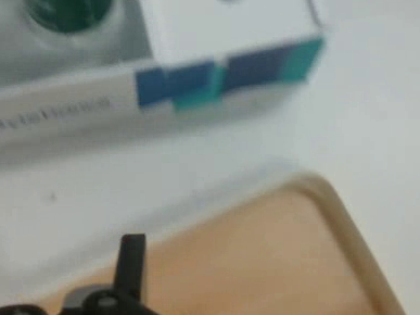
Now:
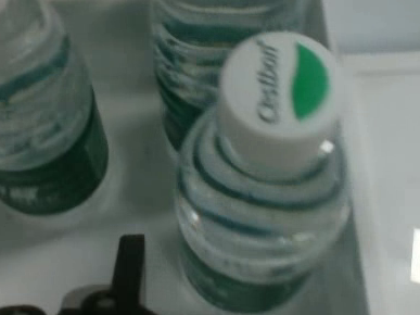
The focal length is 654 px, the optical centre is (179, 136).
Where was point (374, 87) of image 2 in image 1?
out of view
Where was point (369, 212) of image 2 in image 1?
out of view
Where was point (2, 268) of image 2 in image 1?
out of view
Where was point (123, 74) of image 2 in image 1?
out of view
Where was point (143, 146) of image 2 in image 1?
out of view
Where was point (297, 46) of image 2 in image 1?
out of view
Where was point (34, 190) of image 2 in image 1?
out of view
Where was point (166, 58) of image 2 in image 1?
out of view
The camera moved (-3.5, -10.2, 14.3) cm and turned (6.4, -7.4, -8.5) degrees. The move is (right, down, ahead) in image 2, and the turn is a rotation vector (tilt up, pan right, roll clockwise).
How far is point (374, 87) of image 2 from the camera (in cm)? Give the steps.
Match in image 1: out of view, so can't triangulate
Depth: about 29.5 cm
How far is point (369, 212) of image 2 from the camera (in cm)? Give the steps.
Match in image 1: out of view, so can't triangulate
Depth: about 26.8 cm
